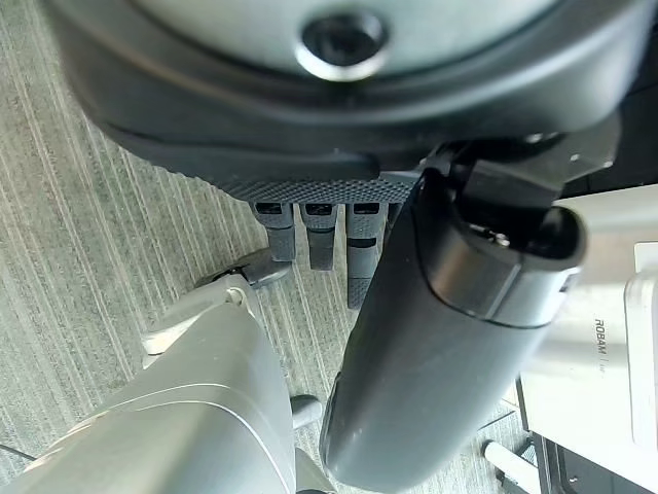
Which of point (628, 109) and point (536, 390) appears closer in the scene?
point (628, 109)

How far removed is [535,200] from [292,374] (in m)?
0.708

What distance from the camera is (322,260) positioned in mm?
169

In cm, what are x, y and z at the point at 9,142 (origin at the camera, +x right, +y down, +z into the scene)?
(-54.4, -19.2, 49.4)

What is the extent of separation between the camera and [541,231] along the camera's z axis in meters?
0.061

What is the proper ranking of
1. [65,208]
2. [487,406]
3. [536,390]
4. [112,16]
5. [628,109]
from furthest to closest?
[65,208] > [536,390] > [628,109] > [487,406] > [112,16]

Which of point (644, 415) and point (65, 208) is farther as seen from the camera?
point (65, 208)

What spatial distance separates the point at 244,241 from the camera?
0.641 metres

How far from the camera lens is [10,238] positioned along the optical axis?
0.509m

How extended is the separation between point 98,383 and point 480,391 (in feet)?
2.398

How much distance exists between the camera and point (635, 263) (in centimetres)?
25.5

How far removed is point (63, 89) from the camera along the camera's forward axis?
1.684 feet

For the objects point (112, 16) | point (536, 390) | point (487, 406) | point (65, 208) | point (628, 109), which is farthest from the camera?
point (65, 208)

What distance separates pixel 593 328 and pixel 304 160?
1.151ft

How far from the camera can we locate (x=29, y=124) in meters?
0.501

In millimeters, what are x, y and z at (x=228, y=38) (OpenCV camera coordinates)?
(-17, -33, 47)

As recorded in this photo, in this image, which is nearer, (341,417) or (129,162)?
(341,417)

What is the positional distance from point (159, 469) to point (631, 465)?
16.83 inches

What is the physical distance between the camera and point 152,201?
576mm

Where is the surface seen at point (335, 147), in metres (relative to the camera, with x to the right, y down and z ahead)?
(-0.002, -0.022, 0.062)

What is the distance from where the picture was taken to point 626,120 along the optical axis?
0.246m

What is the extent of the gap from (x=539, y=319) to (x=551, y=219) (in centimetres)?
2.0
